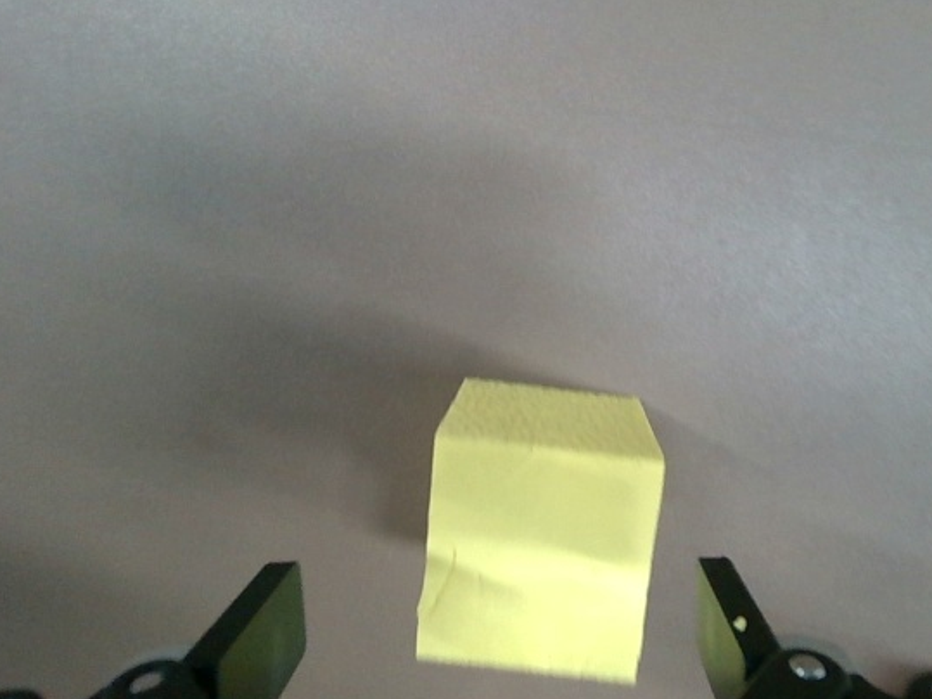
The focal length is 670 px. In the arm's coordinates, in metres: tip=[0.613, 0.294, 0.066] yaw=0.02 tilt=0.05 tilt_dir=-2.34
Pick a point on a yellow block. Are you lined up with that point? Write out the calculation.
Yellow block: at (547, 490)
Where the gripper would land: (506, 539)
Error right in the image: about 0.011 m
Error up in the image: about 0.014 m
Image right, in the arm's axes = (cos(yaw), sin(yaw)) = (cos(0.02), sin(0.02)) = (1.000, 0.020)
Image up, in the arm's axes = (-sin(yaw), cos(yaw)) = (-0.020, 1.000)
Move = error right * image right + error up * image up = 0.011 * (1.000, 0.020) + 0.014 * (-0.020, 1.000) = (0.011, 0.014) m
Target = tip + move = (0.613, 0.294) + (0.011, 0.014) = (0.624, 0.308) m
Distance to move = sqrt(0.011^2 + 0.014^2) = 0.018 m
Lined up (within 0.02 m)? 0.018 < 0.02, so yes
